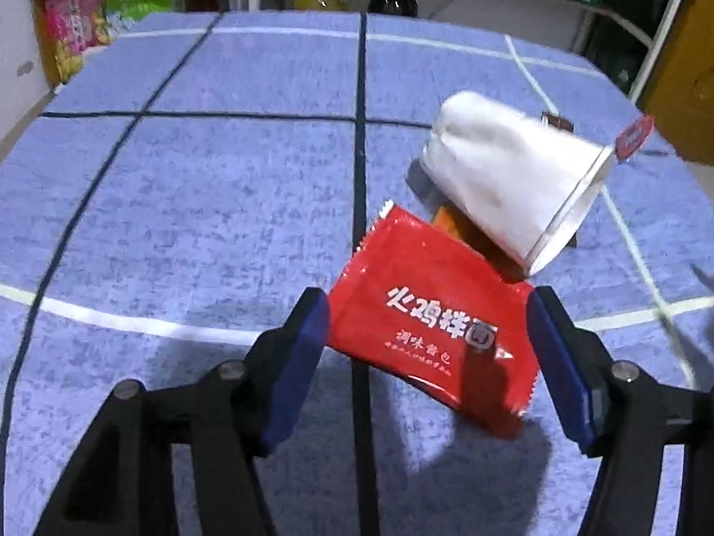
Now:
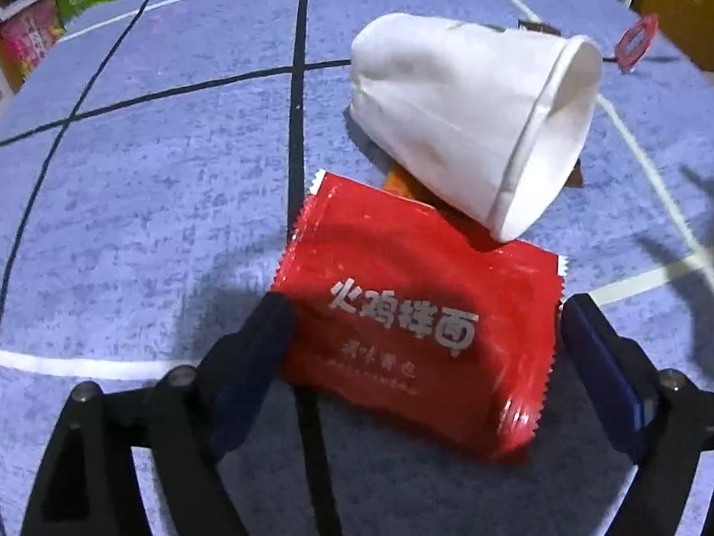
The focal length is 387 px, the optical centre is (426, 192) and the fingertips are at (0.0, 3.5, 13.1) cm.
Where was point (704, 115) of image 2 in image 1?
[683, 203]
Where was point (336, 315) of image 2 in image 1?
[391, 312]
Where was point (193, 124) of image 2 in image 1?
[270, 148]
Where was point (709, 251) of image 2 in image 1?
[671, 307]
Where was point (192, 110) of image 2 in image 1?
[268, 136]
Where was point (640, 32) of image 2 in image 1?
[638, 128]
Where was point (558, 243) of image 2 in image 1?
[554, 285]
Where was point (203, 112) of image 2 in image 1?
[278, 140]
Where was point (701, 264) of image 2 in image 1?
[663, 315]
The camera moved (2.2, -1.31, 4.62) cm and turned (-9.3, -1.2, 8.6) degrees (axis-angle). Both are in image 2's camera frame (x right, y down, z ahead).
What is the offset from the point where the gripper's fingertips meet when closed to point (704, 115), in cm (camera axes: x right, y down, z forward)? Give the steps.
Same point in image 1: (683, 203)
Lens distortion: too large to triangulate
Depth ≈ 21.0 cm
Right of the camera ≈ 19.0 cm
Down from the camera ≈ -5.2 cm
From the fingertips = (right, down, depth) - fingertips = (19.0, -5.2, 21.0) - (0.0, 3.5, 13.1) = (19.0, -8.7, 7.9) cm
Would the fingertips close on that exact spot? no
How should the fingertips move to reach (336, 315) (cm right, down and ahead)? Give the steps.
Same point in image 1: (391, 312)
Lens distortion: small
Without the rotation = (391, 312) rotated by (9.3, 1.2, -8.6) degrees = (413, 249)
Disparity in x = 413 - 336 = 77 px
Pixels from centre = 413 - 426 = -13 px
Depth = (focal length * move right - pixels from centre * move ahead) / disparity = (387 * 2.2 - (-13) * 4.62) / 77 = (851.4 - (-60.06)) / 77 = 911.46 / 77 = 11.8 cm
Right of the camera ≈ -2.9 cm
Down from the camera ≈ 4.0 cm
From the fingertips = (right, down, depth) - fingertips = (-2.9, 4.0, 11.8) - (0.0, 3.5, 13.1) = (-2.9, 0.5, -1.3) cm
Would the fingertips close on that exact spot? maybe
